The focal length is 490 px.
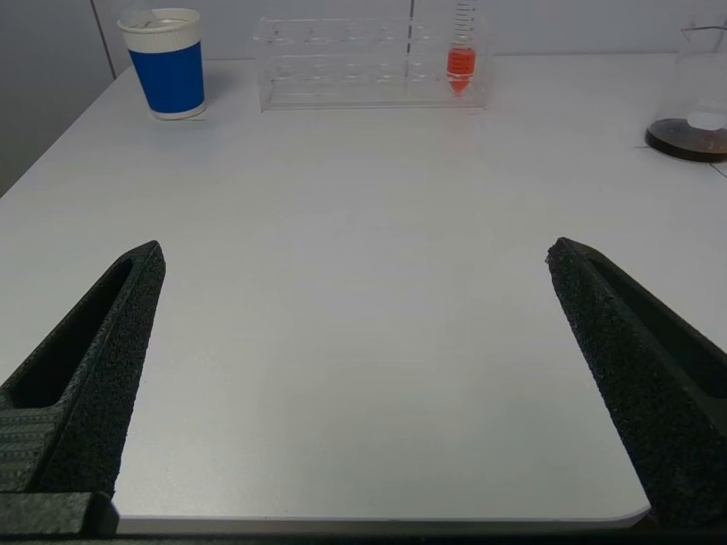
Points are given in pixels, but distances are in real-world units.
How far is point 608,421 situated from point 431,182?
230 mm

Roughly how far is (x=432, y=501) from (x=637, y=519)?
0.284ft

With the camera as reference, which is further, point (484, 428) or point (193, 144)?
point (193, 144)

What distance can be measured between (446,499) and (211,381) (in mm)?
131

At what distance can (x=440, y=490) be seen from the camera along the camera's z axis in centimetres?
21.8

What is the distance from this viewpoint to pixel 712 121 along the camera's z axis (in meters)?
0.42

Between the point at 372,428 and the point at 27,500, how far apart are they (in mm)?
194

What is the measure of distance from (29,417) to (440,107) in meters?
0.52

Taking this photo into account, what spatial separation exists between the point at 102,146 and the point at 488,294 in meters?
0.39

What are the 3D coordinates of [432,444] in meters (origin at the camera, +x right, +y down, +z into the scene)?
(0.032, 0.081, 0.234)

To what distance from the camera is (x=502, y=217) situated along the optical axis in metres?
0.38

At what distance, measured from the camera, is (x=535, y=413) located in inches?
9.79

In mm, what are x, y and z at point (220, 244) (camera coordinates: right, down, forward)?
(-103, -20, 343)

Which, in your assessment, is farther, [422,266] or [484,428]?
[422,266]

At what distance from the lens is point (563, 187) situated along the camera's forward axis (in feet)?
1.34

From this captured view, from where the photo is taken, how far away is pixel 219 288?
30.9 centimetres

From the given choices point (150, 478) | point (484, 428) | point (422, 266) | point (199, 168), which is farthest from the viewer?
point (199, 168)

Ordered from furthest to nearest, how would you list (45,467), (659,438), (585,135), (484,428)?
(585,135) → (484,428) → (659,438) → (45,467)

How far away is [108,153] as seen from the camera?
444mm

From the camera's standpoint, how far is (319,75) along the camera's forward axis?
0.51 metres

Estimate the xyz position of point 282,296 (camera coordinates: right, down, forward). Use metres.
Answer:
(-0.051, 0.015, 0.306)

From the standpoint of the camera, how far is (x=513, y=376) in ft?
0.87

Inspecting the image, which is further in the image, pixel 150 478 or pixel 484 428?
pixel 484 428
